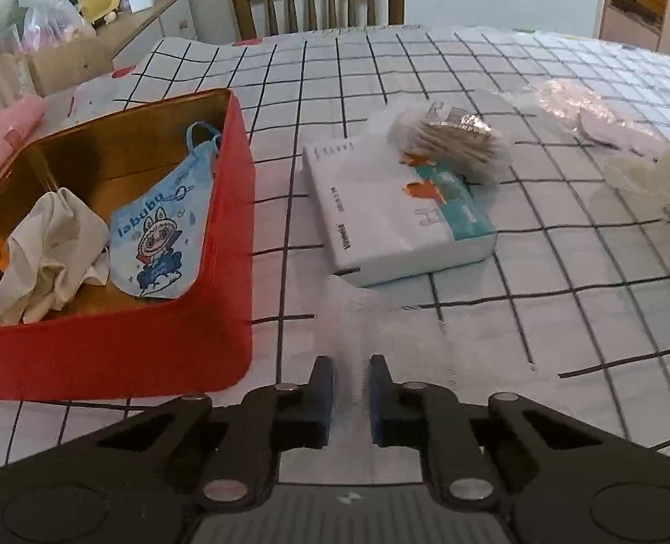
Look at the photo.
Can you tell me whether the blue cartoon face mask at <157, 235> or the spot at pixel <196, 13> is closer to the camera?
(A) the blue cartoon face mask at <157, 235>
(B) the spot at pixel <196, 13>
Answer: A
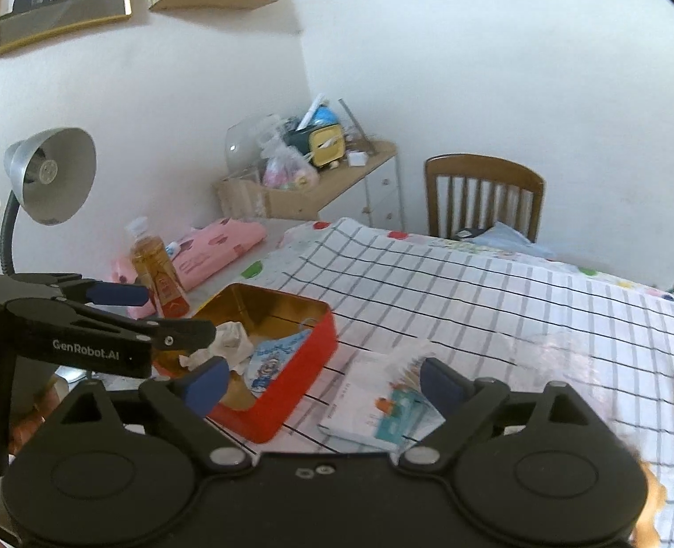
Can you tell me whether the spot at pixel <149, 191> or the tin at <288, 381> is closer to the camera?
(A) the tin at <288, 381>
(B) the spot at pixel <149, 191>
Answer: A
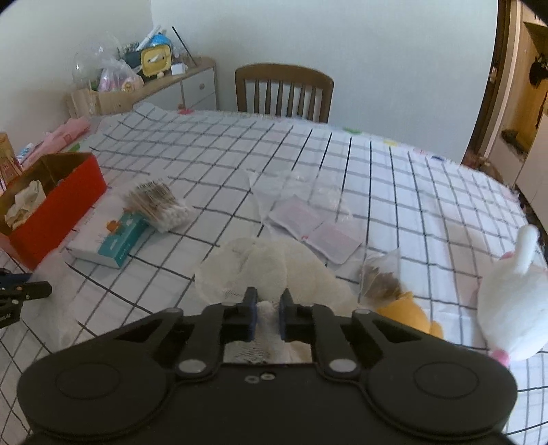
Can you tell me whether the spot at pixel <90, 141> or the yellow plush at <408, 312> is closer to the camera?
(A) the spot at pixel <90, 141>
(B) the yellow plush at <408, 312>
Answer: B
